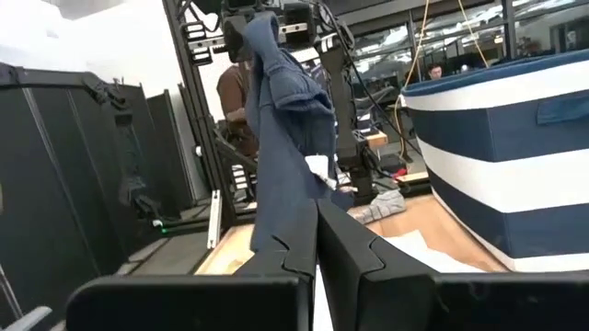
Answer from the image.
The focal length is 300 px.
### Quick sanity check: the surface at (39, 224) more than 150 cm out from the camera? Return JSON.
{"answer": true}

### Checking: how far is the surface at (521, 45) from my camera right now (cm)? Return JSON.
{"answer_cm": 435.5}

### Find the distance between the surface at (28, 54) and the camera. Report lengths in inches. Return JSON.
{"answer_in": 118.8}

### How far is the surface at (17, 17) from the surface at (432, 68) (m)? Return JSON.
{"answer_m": 5.063}

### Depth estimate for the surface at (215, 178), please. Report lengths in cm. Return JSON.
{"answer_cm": 78.1}

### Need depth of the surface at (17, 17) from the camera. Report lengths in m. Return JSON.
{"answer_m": 2.973}

